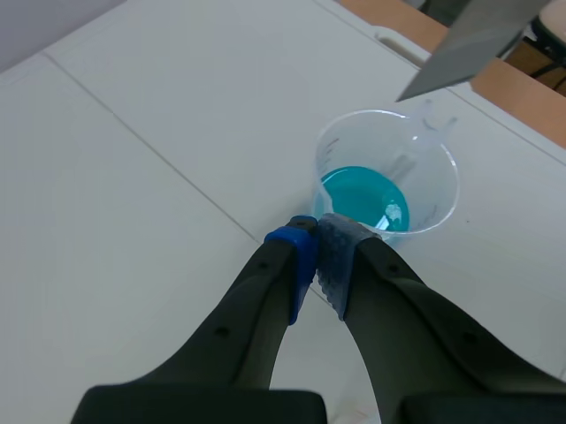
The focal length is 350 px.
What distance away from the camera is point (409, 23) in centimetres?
71.4

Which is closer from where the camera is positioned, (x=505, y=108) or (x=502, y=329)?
(x=502, y=329)

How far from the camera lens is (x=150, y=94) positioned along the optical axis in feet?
1.115

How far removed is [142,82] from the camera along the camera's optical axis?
345 mm

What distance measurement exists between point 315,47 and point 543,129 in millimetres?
511

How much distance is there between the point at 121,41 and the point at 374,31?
279 mm

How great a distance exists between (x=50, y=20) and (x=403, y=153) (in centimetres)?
41.4

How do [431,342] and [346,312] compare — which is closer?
[431,342]

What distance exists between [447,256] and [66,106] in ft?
1.229

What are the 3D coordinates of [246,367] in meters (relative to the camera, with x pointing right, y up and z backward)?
(-0.007, -0.028, -0.064)

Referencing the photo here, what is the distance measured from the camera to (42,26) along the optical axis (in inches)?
15.28

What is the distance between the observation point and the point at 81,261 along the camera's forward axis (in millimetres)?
273

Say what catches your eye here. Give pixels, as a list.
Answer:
- blue beaker [388, 185]

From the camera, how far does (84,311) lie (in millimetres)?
258

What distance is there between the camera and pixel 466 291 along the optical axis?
0.932ft

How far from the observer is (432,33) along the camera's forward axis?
70.9cm

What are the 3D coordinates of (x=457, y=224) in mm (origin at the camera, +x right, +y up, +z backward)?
(153, -6, -307)

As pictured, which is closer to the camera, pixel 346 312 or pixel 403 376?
pixel 403 376
